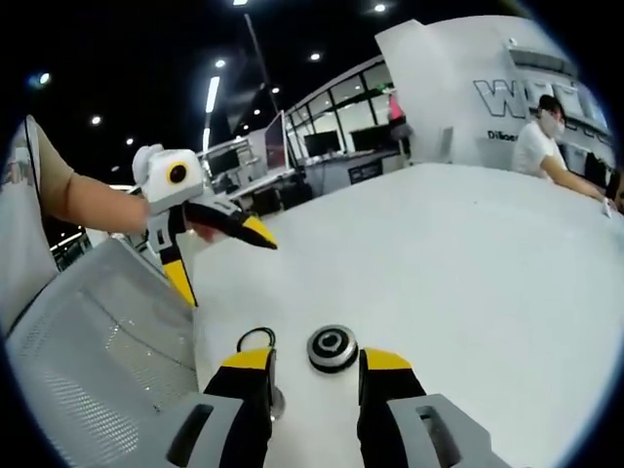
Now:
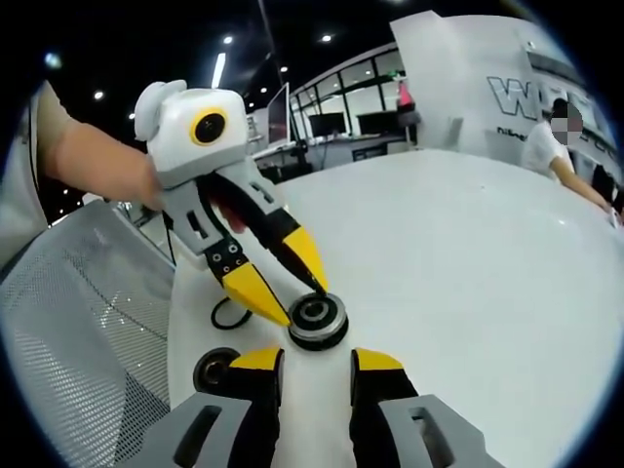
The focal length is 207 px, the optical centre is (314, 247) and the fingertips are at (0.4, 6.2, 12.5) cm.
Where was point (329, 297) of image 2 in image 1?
[341, 329]
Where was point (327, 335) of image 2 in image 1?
[341, 361]
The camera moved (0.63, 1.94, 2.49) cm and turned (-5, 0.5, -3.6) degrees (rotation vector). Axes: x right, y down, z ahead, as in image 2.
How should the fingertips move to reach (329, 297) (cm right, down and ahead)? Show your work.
Match in image 1: (341, 329)
Lens distortion: too large to triangulate
Depth by eye ≈ 14.5 cm
Right of the camera = (x - centre x) × depth / focal length = (329 - 314) × 14.5 / 207 = 1.1 cm
Down from the camera = (y - centre y) × depth / focal length = (297 - 247) × 14.5 / 207 = 3.5 cm
From the fingertips = (right, down, depth) - fingertips = (1.1, 3.5, 14.5) - (0.4, 6.2, 12.5) = (0.7, -2.7, 2.0) cm
Between the fingers? no
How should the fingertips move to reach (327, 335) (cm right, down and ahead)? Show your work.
Match in image 1: (341, 361)
Lens distortion: too large to triangulate
Depth by eye ≈ 12.2 cm
Right of the camera ≈ 0.8 cm
Down from the camera ≈ 5.6 cm
From the fingertips = (right, down, depth) - fingertips = (0.8, 5.6, 12.2) - (0.4, 6.2, 12.5) = (0.4, -0.6, -0.3) cm
Between the fingers? yes
